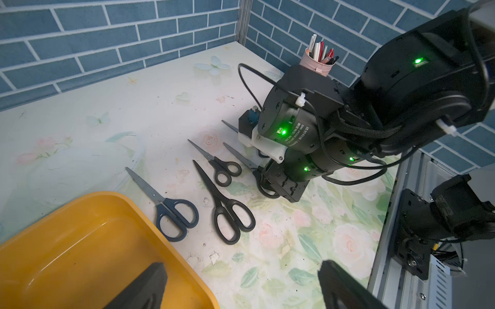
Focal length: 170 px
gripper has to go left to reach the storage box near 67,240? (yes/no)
Yes.

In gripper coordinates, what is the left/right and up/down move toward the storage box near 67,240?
Left: 23.5 cm and down: 10.2 cm.

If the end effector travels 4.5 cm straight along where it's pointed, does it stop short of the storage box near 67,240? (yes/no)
Yes.

